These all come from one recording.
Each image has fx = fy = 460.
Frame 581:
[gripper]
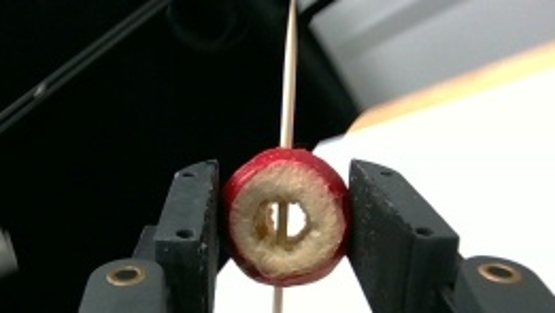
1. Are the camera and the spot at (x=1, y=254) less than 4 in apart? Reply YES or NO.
NO
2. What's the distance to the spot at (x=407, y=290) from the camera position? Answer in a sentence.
The spot at (x=407, y=290) is at a depth of 3.0 in.
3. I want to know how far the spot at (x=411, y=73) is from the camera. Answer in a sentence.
From the viewpoint of this photo, the spot at (x=411, y=73) is 67.6 in away.
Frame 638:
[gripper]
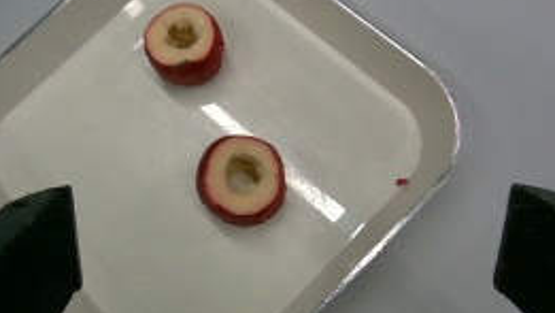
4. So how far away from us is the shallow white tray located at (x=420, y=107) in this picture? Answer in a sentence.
The shallow white tray located at (x=420, y=107) lies at roughly 6.6 in from the camera.
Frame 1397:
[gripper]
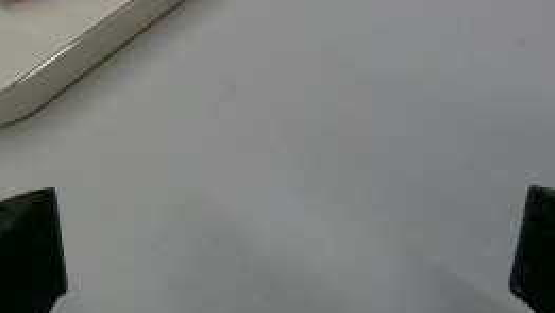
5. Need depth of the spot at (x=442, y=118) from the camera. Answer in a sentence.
The distance between the camera and the spot at (x=442, y=118) comes out to 5.9 in.
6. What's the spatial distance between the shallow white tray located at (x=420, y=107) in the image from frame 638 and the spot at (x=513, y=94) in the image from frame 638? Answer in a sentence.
The shallow white tray located at (x=420, y=107) in the image from frame 638 and the spot at (x=513, y=94) in the image from frame 638 are 1.4 in apart.
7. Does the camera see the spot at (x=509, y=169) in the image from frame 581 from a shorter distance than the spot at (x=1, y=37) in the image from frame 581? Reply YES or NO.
YES
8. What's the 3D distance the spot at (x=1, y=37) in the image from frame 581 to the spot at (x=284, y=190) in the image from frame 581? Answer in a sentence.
The straight-line distance between the spot at (x=1, y=37) in the image from frame 581 and the spot at (x=284, y=190) in the image from frame 581 is 49.5 in.
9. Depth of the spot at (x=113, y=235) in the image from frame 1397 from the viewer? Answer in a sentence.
The scene depth at the spot at (x=113, y=235) in the image from frame 1397 is 5.4 in.
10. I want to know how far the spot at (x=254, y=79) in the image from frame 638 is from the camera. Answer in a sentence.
Looking through the camera, the spot at (x=254, y=79) in the image from frame 638 is about 7.1 in away.
